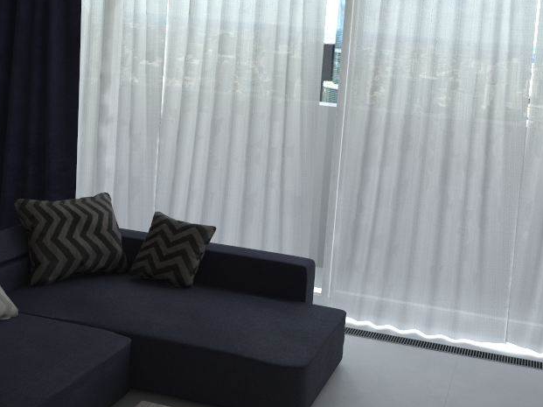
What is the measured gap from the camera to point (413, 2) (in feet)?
15.0

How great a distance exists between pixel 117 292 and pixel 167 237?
1.48 ft

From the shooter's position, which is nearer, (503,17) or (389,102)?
(503,17)

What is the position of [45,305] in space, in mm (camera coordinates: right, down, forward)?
(-1146, 505, 4139)

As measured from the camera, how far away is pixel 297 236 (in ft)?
16.8

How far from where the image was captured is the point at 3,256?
4293 mm

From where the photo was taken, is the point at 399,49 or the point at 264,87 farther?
the point at 264,87

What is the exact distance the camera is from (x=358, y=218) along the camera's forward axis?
4847mm

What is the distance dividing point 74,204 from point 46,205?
6.4 inches

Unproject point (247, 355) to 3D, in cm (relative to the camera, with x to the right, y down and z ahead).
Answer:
(-11, 69, 370)

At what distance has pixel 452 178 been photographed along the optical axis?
4.65 m

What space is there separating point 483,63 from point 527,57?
259 mm

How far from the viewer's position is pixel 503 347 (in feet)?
15.6

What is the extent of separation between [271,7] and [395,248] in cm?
173

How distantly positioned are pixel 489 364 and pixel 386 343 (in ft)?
2.00

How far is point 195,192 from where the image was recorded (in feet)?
17.4

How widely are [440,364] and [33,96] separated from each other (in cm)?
326

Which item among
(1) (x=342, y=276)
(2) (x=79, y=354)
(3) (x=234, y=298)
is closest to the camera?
(2) (x=79, y=354)

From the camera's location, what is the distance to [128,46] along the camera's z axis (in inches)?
208

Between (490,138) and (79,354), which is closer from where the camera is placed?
(79,354)

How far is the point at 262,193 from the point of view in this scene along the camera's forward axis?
5.16 metres

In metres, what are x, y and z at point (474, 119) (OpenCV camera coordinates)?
(1.21, -0.50, 4.52)

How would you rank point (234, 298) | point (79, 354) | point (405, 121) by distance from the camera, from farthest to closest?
point (405, 121)
point (234, 298)
point (79, 354)
